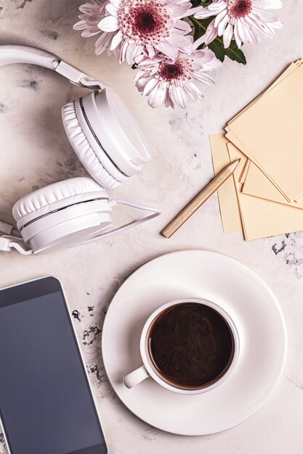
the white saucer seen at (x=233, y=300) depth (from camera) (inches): 27
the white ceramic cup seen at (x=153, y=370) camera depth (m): 0.66
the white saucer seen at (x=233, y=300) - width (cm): 16
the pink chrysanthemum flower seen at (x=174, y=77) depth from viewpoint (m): 0.61
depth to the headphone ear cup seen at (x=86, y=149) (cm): 65
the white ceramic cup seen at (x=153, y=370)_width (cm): 8
